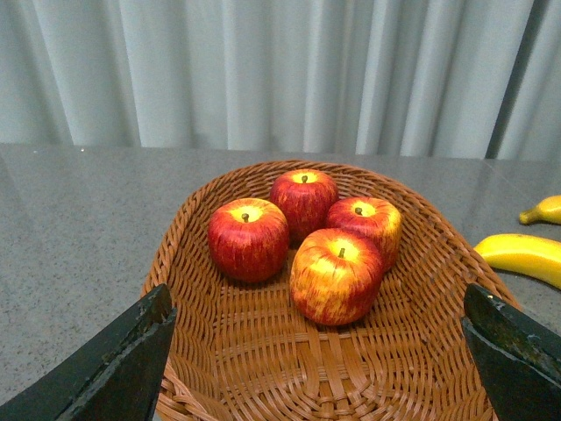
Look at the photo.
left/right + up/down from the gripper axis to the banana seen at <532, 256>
23.4 cm to the right, 13.1 cm down
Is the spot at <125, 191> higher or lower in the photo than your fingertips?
Higher
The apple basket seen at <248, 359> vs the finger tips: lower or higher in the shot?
Lower
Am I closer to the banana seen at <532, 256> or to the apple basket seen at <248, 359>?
Nearer: the apple basket
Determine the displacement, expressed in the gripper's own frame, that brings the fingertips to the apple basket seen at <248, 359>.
3.1 cm to the left, 14.0 cm down, 8.4 cm forward
